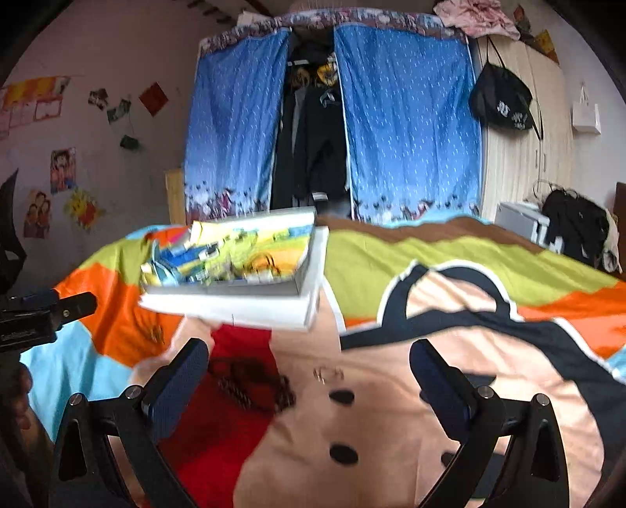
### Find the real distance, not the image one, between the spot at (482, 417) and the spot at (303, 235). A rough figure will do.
~19 inches

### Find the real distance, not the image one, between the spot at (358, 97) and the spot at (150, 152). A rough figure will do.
~84 inches

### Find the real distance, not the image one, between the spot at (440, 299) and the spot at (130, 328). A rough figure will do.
~21 inches

